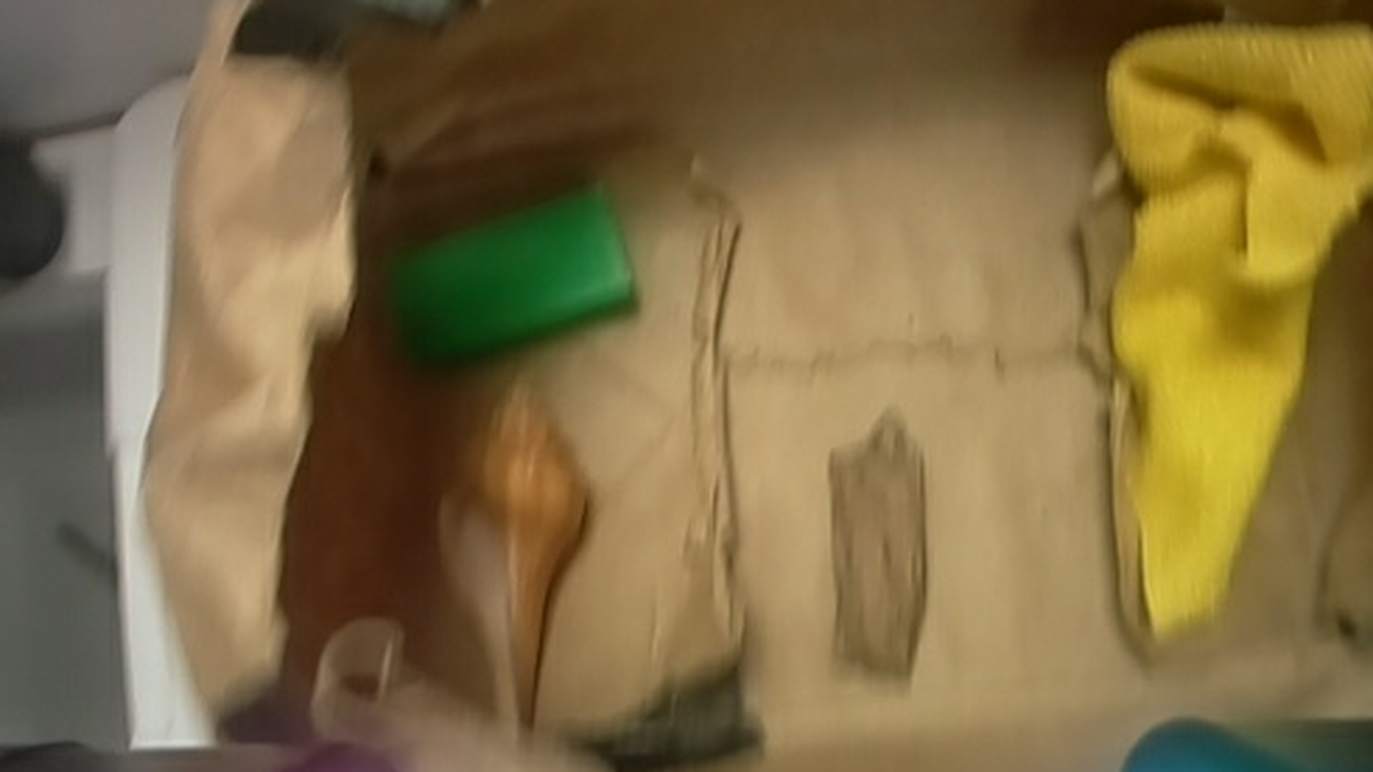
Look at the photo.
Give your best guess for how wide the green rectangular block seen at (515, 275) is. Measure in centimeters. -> Approximately 3.5 cm.
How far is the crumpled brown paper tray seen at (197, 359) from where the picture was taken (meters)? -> About 0.144 m.
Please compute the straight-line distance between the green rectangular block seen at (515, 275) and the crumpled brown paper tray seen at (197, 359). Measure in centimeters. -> The distance is about 10.8 cm.
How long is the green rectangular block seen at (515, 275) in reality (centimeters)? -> around 6.4 cm
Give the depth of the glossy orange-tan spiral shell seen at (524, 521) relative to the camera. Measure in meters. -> Around 0.227 m.
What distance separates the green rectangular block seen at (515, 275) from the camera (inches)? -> Maybe 9.5 in.
